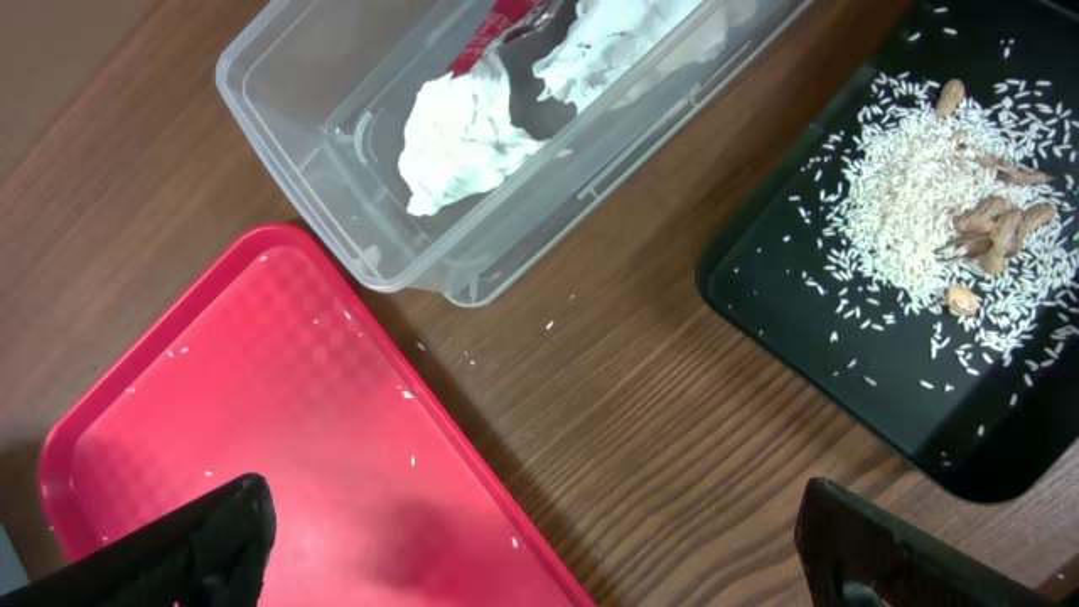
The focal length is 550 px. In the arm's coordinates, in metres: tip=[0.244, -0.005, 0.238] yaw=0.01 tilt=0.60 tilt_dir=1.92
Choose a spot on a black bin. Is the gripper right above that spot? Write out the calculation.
Black bin: pixel (793, 321)
Spot straight below the gripper: (626, 414)
Error right in the image ~ 0.098 m
Error up in the image ~ 0.056 m
Image right, in the arm's axes = (cos(yaw), sin(yaw)) = (cos(0.01), sin(0.01)) = (1.000, 0.010)
Image up, in the arm's axes = (-sin(yaw), cos(yaw)) = (-0.010, 1.000)
Move = error right * image right + error up * image up = 0.098 * (1.000, 0.010) + 0.056 * (-0.010, 1.000) = (0.097, 0.057) m
Target = tip + move = (0.244, -0.005) + (0.097, 0.057) = (0.341, 0.052) m
Length of the move = sqrt(0.097**2 + 0.057**2) = 0.113 m
Lined up (within 0.02 m)? 0.113 >= 0.02, so no
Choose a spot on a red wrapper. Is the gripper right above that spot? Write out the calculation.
Red wrapper: pixel (498, 26)
Spot straight below the gripper: (626, 414)
Error right in the image ~ -0.070 m
Error up in the image ~ 0.234 m
Image right, in the arm's axes = (cos(yaw), sin(yaw)) = (cos(0.01), sin(0.01)) = (1.000, 0.010)
Image up, in the arm's axes = (-sin(yaw), cos(yaw)) = (-0.010, 1.000)
Move = error right * image right + error up * image up = -0.070 * (1.000, 0.010) + 0.234 * (-0.010, 1.000) = (-0.072, 0.233) m
Target = tip + move = (0.244, -0.005) + (-0.072, 0.233) = (0.172, 0.228) m
Length of the move = sqrt((-0.072)**2 + 0.233**2) = 0.244 m
Lined up (within 0.02 m)? 0.244 >= 0.02, so no
